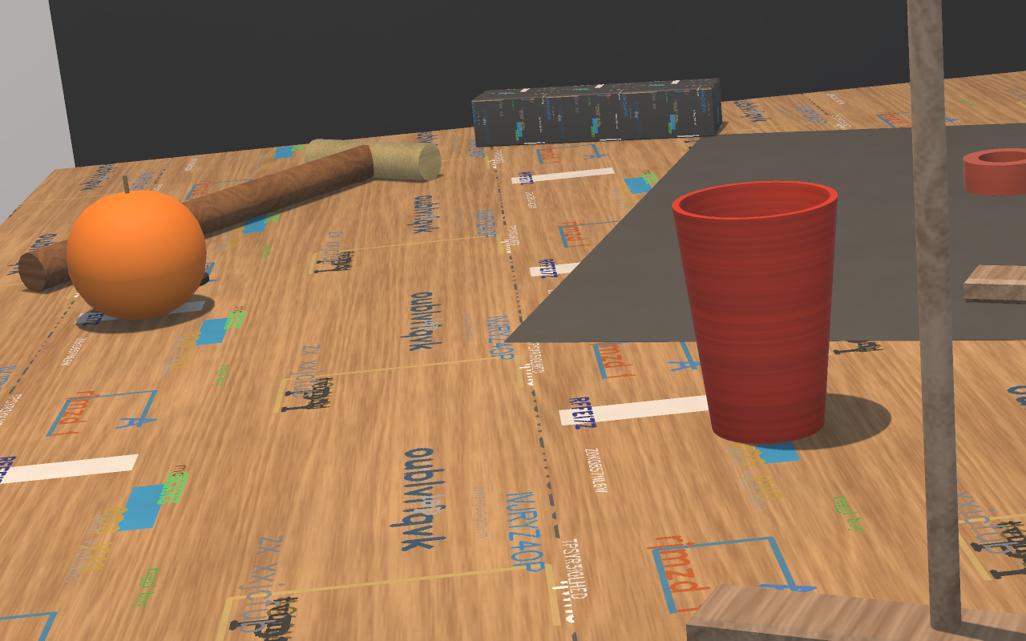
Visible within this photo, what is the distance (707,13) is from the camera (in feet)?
5.559

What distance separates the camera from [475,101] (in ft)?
4.828

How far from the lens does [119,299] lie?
1.044m

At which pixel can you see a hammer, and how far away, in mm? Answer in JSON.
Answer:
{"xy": [272, 193], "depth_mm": 1305}

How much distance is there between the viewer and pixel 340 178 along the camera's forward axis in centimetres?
136.0

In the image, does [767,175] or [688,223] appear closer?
[688,223]

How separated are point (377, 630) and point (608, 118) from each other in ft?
2.791

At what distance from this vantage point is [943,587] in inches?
22.67

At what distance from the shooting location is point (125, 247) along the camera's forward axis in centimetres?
103.5

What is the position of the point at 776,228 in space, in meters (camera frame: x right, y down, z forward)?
(0.104, -0.036, 0.751)

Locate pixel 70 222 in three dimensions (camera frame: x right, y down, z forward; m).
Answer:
(-0.317, -0.070, 1.356)

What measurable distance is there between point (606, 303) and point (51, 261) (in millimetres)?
360

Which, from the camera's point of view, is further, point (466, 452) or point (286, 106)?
point (286, 106)

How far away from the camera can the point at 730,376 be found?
78.1 centimetres

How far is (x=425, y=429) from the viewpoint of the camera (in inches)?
33.28

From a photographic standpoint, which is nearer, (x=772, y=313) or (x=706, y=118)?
(x=772, y=313)

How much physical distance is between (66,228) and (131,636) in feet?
2.356

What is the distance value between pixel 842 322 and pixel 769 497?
0.230 m
